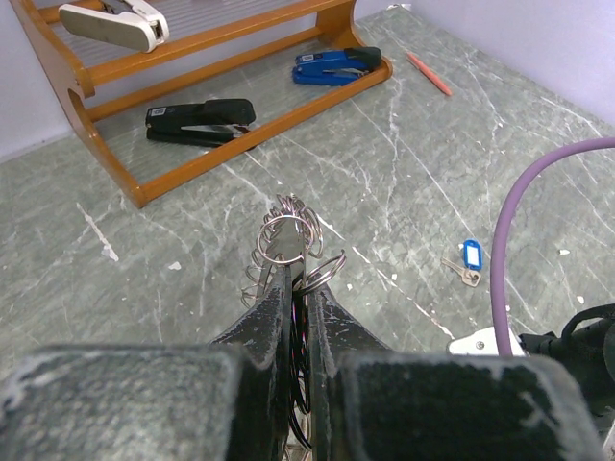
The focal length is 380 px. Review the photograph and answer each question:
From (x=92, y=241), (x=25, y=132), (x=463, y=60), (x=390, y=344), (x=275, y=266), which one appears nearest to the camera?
(x=275, y=266)

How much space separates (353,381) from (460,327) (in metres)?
0.447

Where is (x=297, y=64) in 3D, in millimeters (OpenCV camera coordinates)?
(-16, -284, 633)

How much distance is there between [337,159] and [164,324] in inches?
12.99

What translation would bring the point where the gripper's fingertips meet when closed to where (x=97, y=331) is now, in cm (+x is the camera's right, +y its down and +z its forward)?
(-21.5, 8.2, 23.1)

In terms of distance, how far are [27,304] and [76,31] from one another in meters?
0.292

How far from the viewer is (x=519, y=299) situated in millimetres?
464

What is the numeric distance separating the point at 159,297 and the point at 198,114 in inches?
9.84

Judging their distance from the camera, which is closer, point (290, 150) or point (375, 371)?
point (375, 371)

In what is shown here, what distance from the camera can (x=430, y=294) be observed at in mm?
452

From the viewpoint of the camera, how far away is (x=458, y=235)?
1.670 ft

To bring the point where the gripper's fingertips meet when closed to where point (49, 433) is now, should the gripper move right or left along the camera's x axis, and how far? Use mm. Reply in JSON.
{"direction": "left", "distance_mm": 22}

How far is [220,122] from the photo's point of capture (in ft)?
1.681

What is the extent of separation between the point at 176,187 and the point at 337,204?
216 millimetres

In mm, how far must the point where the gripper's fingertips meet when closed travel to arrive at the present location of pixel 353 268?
317

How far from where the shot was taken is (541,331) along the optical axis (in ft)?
1.450

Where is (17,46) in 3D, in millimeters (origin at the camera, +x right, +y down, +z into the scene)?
(-334, -216, 432)

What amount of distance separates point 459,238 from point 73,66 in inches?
18.94

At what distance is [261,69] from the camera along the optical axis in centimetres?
66.6

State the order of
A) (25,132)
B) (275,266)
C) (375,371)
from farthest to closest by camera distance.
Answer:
(25,132)
(275,266)
(375,371)

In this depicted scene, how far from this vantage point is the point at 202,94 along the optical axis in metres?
0.606

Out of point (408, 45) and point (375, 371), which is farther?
point (408, 45)

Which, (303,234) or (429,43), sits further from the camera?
(429,43)

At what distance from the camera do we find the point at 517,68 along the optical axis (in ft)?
2.691

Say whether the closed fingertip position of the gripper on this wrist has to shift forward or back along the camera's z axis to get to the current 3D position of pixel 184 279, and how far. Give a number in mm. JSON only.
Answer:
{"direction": "forward", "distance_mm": 275}

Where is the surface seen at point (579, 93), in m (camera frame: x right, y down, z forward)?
(0.560, -0.286, 0.762)

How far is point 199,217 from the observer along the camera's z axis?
0.474 m
